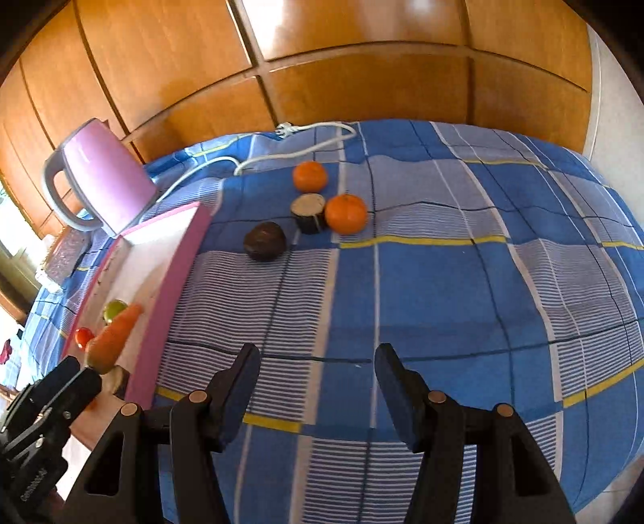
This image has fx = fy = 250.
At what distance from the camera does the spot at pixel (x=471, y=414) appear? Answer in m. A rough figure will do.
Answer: It's roughly 0.06 m from the lens.
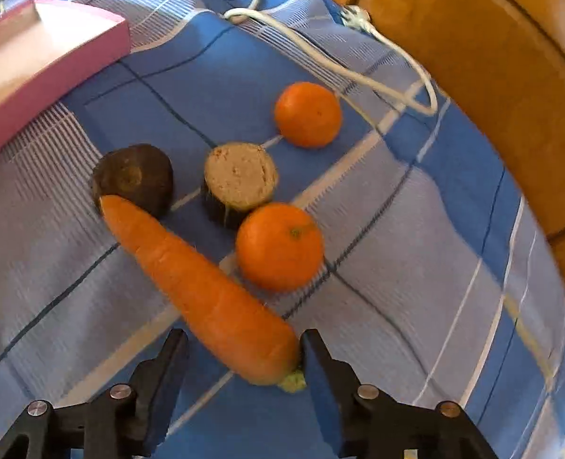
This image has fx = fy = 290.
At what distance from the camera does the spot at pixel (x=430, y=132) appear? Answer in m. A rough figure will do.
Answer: It's roughly 0.21 m from the lens.
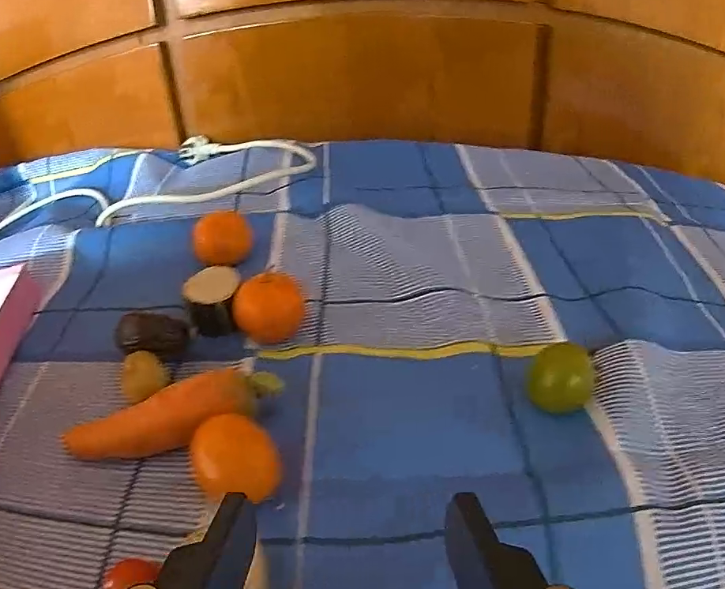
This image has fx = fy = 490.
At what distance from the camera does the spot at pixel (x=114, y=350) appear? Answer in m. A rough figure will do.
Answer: It's roughly 0.26 m from the lens.
